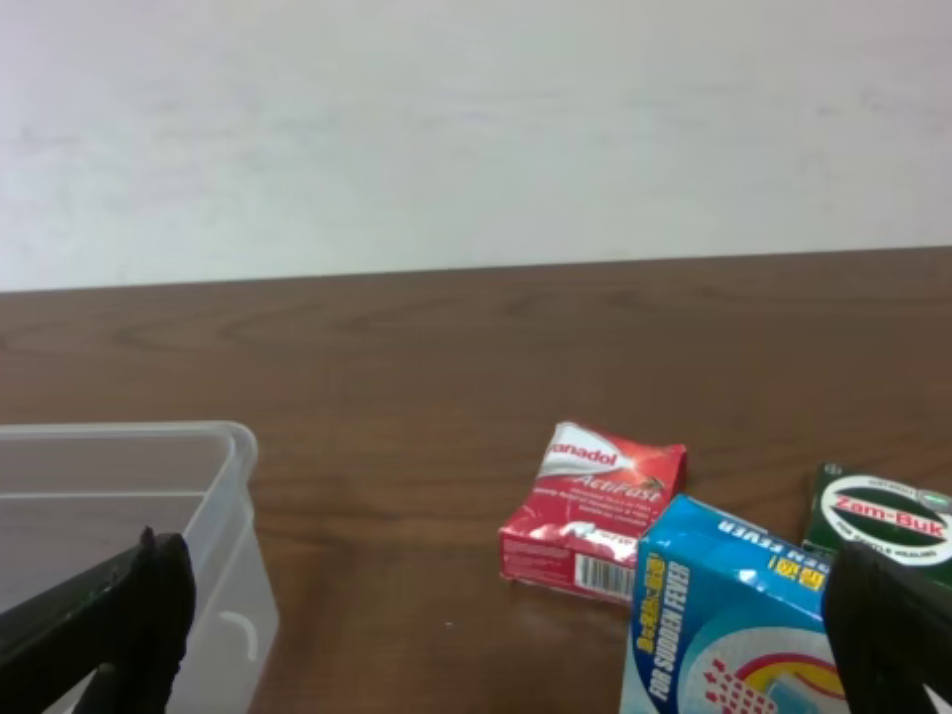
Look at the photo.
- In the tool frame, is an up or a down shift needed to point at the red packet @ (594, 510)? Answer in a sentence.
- For pointing at the red packet @ (594, 510), the required vertical shift in gripper coordinates is down.
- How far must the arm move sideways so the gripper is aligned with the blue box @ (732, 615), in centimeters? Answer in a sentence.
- I need to move sideways to line up with the blue box @ (732, 615), and the move is 6.2 centimeters to the right.
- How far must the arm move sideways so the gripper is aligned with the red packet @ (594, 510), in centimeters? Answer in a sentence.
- I need to move sideways to line up with the red packet @ (594, 510), and the move is 3.8 centimeters to the right.
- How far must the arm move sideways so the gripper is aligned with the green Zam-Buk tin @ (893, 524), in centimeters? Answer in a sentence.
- I need to move sideways to line up with the green Zam-Buk tin @ (893, 524), and the move is 17.0 centimeters to the right.
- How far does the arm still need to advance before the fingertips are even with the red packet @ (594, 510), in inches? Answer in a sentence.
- The fingertips would draw even with the red packet @ (594, 510) after a forward move of 6.3 inches.
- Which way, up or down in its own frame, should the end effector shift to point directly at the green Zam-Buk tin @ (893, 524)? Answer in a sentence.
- In gripper coordinates, the vertical direction toward the green Zam-Buk tin @ (893, 524) is down.
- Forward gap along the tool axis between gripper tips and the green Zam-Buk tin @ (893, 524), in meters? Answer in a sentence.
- The approach depth from the fingertips to the green Zam-Buk tin @ (893, 524) is about 0.155 meters.
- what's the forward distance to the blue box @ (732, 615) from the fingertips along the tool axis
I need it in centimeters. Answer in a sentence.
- In the gripper's forward direction, the gap from the tips to the blue box @ (732, 615) measures 5.9 centimeters.
